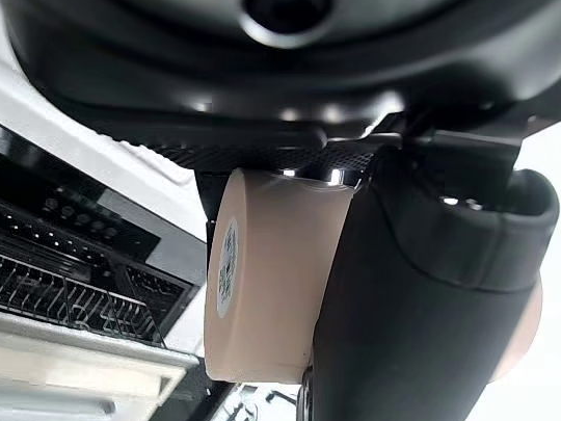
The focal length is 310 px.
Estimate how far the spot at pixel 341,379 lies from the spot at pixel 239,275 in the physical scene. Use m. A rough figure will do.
0.04 meters.
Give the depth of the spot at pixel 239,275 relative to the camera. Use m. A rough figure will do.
0.08 meters.
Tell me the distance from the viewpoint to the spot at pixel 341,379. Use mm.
70 millimeters.
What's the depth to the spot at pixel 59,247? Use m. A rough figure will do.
0.56 meters.
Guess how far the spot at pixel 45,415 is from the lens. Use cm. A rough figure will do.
32 centimeters.
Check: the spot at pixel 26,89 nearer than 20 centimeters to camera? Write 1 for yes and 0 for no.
0
